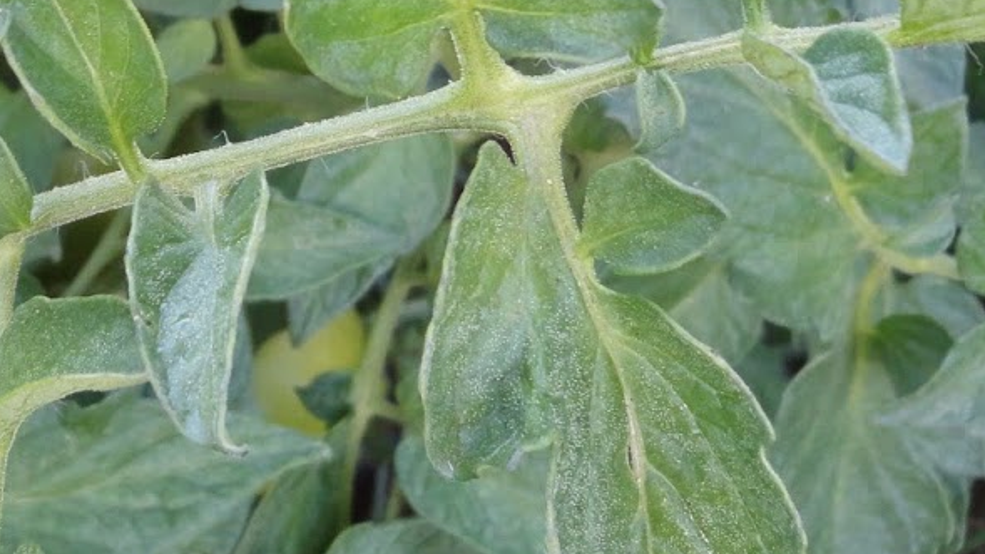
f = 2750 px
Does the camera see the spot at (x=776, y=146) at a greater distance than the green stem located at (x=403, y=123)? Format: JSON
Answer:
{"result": true}
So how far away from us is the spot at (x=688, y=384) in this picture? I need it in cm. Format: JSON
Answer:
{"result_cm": 31.3}
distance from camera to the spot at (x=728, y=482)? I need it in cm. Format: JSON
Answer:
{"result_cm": 30.8}
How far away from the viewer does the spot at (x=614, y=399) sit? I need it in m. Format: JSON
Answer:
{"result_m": 0.315}
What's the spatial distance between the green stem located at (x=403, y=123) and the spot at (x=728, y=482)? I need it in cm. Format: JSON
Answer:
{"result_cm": 5.4}
